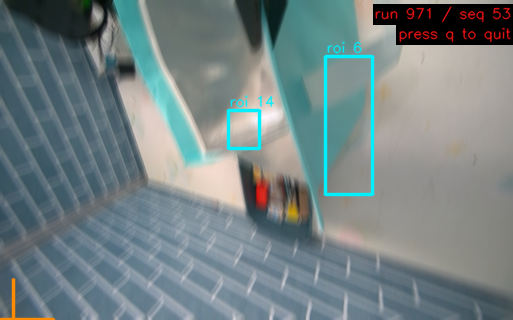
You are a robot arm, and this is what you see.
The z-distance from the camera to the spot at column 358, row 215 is 39.6 cm.
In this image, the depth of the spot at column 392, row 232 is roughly 37.6 cm.
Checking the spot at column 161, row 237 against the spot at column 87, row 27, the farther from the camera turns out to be the spot at column 161, row 237.
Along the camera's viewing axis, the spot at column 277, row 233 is 44.3 cm out.
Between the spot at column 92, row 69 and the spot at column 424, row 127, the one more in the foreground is the spot at column 424, row 127.
